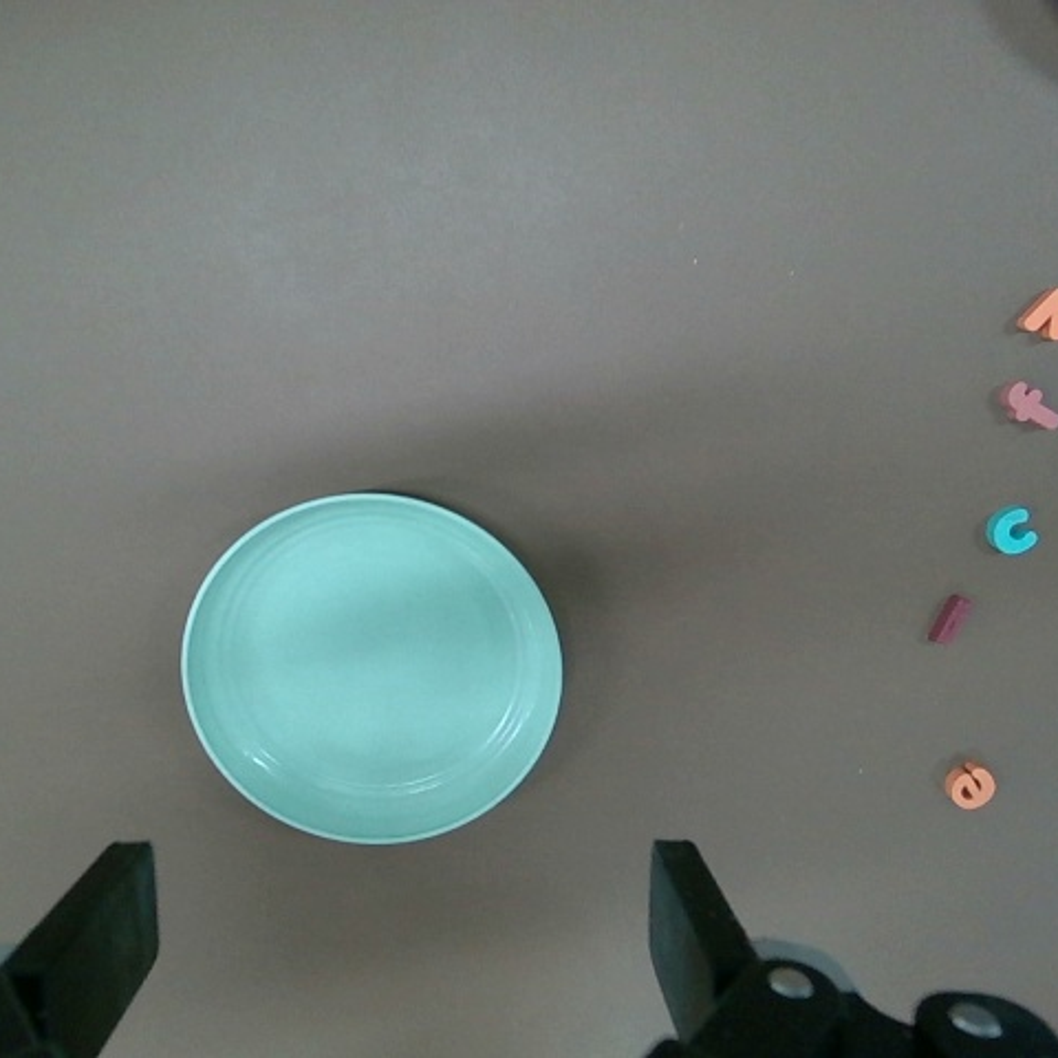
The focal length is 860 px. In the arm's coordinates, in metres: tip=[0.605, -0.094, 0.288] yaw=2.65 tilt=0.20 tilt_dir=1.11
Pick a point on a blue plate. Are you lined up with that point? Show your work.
Blue plate: at (371, 649)
Where the gripper would land: (433, 512)
Offset right in the picture ≈ -0.037 m
Offset up in the picture ≈ -0.080 m
Picture right, in the arm's axes = (cos(yaw), sin(yaw)) = (cos(2.65), sin(2.65)) = (-0.882, 0.472)
Picture up, in the arm's axes = (-sin(yaw), cos(yaw)) = (-0.472, -0.882)
Move = offset right * picture right + offset up * picture up = -0.037 * (-0.882, 0.472) + (-0.080) * (-0.472, -0.882) = (0.070, 0.053) m
Goal = tip + move = (0.605, -0.094) + (0.070, 0.053) = (0.675, -0.041) m
Distance to move = sqrt(0.070^2 + 0.053^2) = 0.088 m
Lined up (within 0.02 m)? 0.088 >= 0.02, so no
